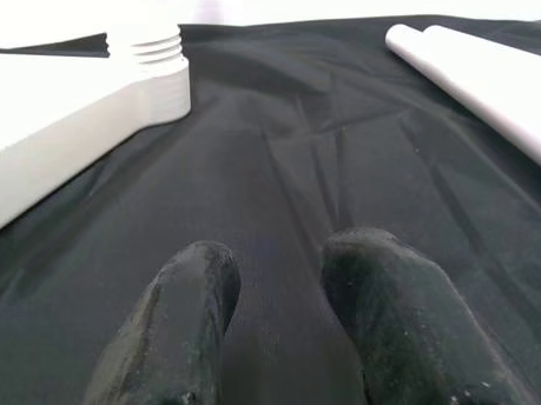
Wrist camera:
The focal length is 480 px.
The camera is separated from point 305,19 by 524 mm.
Point 50,249 lies at roughly 181 mm from the camera.
The camera's distance to point 337,93 comes out to 327 mm.
The z-distance from the camera to point 407,274 is 75 mm.
Measured from the camera, point 252,45 is 449 mm away.
From the viewpoint of this photo, point 289,333 is 134 mm away.
